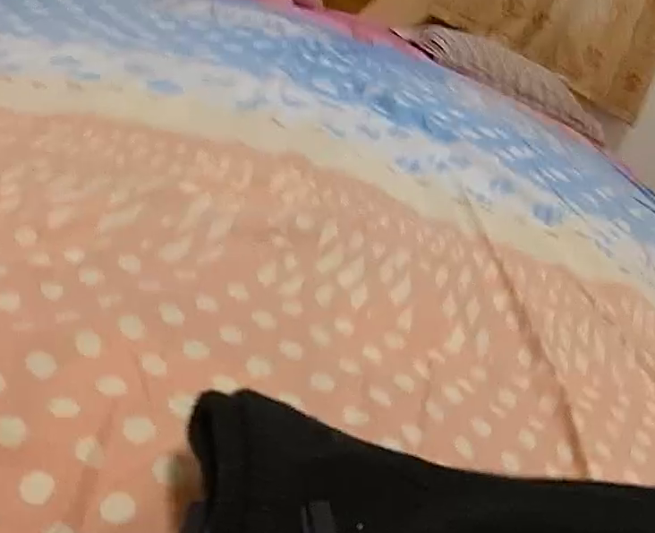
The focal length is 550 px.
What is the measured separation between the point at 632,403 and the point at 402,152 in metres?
0.298

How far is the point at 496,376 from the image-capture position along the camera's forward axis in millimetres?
248

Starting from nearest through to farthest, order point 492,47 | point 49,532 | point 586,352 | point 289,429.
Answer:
point 49,532 < point 289,429 < point 586,352 < point 492,47

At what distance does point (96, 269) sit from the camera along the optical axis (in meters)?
0.206

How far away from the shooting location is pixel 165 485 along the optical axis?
13.7cm

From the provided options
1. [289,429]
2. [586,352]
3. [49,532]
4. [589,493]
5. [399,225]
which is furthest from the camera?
[399,225]

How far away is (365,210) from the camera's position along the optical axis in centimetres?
34.4

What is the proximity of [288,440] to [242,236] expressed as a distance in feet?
0.479

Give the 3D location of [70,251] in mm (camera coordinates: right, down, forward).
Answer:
(-106, -9, 210)

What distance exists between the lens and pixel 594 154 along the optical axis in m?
1.218

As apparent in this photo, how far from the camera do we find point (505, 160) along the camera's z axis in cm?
63.8

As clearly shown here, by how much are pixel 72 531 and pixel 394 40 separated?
1503 millimetres

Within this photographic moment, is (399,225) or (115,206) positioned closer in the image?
(115,206)

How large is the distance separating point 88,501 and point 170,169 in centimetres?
21.5

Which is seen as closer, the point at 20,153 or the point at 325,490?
the point at 325,490

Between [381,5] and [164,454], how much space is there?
5.849ft

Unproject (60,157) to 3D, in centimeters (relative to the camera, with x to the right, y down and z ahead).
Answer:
(-14.5, -6.7, 27.6)

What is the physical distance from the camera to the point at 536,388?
0.825ft

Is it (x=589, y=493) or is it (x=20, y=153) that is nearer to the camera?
(x=589, y=493)

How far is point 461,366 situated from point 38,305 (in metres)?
0.181

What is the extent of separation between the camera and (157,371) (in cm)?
17.2

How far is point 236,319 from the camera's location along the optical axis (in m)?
0.212

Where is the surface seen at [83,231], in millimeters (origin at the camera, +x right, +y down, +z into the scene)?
(-106, -19, 225)
